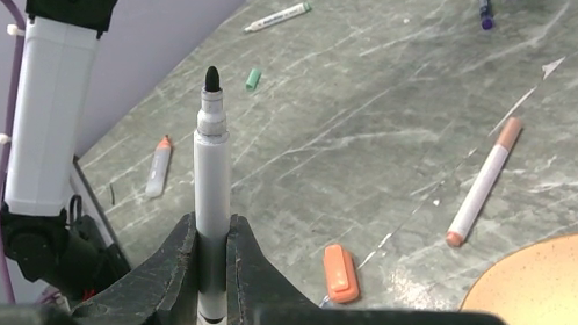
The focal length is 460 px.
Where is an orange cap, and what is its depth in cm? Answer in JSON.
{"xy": [338, 273], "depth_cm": 36.8}
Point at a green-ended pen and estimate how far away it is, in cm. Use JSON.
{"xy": [275, 15], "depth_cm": 67.7}
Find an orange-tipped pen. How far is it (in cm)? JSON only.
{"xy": [158, 165], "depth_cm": 60.5}
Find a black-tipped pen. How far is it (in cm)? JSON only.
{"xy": [210, 173], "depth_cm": 11.4}
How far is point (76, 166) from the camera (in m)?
0.75
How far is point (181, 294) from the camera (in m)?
0.08
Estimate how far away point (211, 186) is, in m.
0.12
